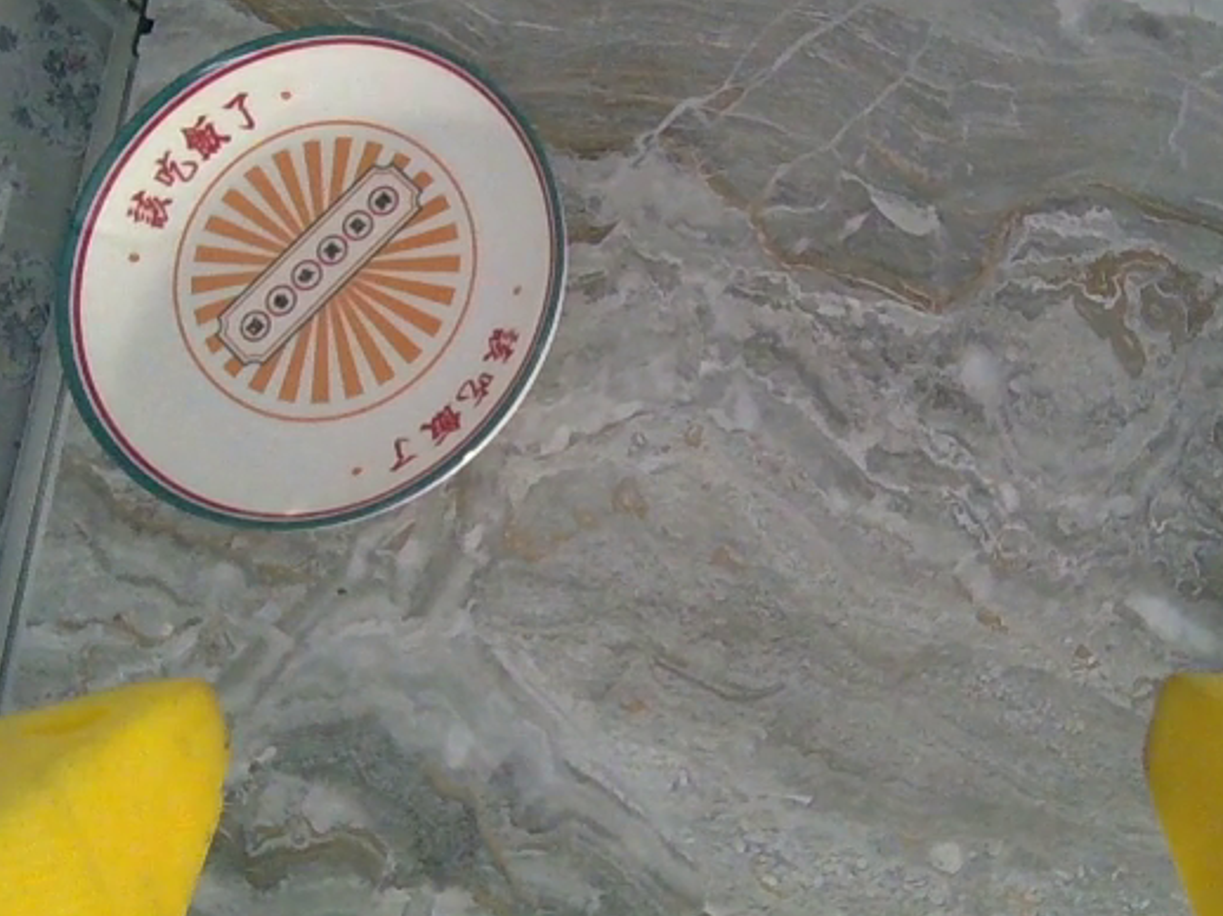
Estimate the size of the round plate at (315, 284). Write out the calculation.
True size: about 19.8 cm
Edge pixels: (64, 277), (563, 277)
Apparent size = 563 - 64 = 499 px
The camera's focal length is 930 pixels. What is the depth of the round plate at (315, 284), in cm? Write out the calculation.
Distance = focal length * true size / apparent size = 930 * 19.8 / 499 = 36.9 cm
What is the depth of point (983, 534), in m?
0.339
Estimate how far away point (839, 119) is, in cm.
37.8
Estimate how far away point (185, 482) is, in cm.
33.9
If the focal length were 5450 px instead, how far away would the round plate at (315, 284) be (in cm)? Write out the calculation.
Distance = focal length * true size / apparent size = 5450 * 19.8 / 499 = 216.3 cm
